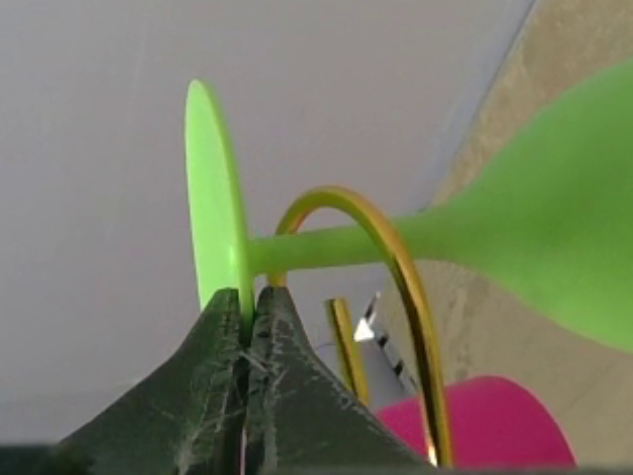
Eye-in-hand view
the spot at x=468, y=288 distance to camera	22.9 inches
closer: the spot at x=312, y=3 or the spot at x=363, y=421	the spot at x=363, y=421
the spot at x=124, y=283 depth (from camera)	22.0 inches
